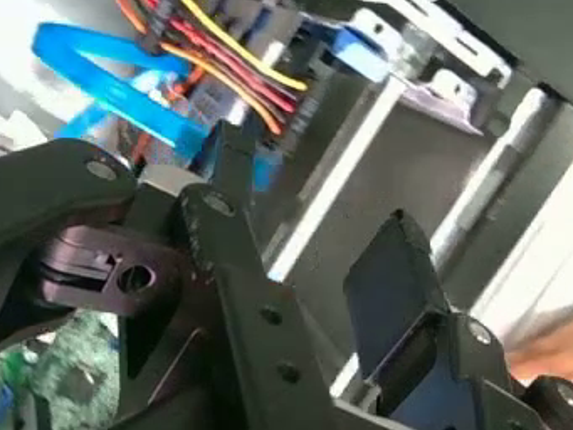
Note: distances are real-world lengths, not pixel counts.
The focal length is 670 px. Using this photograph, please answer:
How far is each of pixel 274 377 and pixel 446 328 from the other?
5.3cm

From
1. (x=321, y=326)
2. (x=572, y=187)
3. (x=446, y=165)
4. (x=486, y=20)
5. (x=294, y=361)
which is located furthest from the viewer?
(x=572, y=187)

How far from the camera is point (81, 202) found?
98 millimetres

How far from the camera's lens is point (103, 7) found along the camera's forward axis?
0.324 metres

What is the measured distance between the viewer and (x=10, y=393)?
13.84 inches

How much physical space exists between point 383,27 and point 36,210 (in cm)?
14.0

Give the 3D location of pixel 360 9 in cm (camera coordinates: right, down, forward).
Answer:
(2.2, -6.1, 19.9)

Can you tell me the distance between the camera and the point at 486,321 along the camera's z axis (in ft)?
1.609

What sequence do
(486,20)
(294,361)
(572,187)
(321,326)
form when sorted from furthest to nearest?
(572,187)
(321,326)
(486,20)
(294,361)

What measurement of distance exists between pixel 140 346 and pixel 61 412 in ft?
0.973

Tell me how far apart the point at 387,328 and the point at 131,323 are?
0.168 feet

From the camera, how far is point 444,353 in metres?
0.116

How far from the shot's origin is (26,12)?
1.026 feet

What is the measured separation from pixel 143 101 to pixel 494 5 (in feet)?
0.349

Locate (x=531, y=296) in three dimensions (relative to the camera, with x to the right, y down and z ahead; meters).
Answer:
(0.182, 0.061, 0.497)

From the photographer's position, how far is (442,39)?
0.201 metres

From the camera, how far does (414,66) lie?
0.215 metres

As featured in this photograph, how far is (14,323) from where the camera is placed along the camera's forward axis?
98 mm

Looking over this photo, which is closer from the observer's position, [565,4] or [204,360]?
[204,360]

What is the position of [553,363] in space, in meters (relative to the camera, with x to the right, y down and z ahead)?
(0.185, 0.103, 0.462)

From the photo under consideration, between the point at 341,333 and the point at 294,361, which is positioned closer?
the point at 294,361

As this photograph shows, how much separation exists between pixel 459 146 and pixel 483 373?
161mm

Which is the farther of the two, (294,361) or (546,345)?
(546,345)
